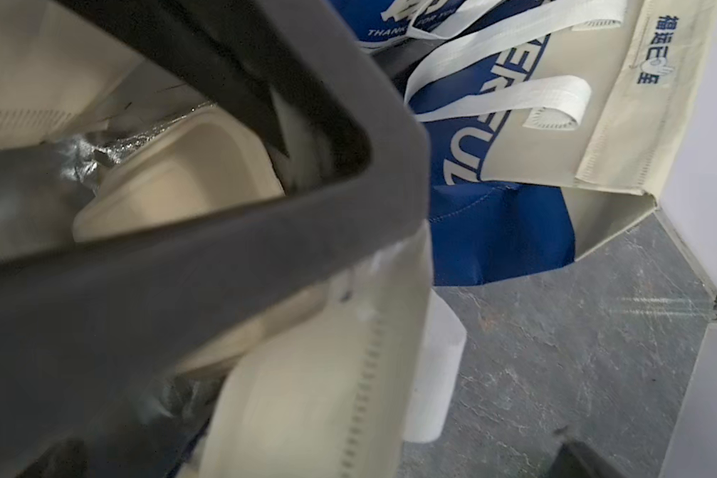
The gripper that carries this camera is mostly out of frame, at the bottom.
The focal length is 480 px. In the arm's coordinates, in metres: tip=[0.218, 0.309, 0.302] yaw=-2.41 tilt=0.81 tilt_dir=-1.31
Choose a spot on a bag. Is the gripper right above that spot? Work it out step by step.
Bag: pixel (551, 101)
Spot straight below the gripper: (147, 365)
Offset right in the image ≈ 0.172 m
Offset up in the image ≈ 0.138 m
Image right, in the arm's axes = (cos(yaw), sin(yaw)) = (cos(-2.41), sin(-2.41)) = (-0.744, -0.668)
Image up, in the arm's axes = (-sin(yaw), cos(yaw)) = (0.668, -0.744)
Move = offset right × image right + offset up × image up = 0.172 × (-0.744, -0.668) + 0.138 × (0.668, -0.744) = (-0.036, -0.218) m
Goal = tip + move = (0.218, 0.309) + (-0.036, -0.218) = (0.182, 0.091) m
Length of the move = √((-0.036)² + (-0.218)²) = 0.221 m
Lined up (within 0.02 m)? 0.221 ≥ 0.02, so no
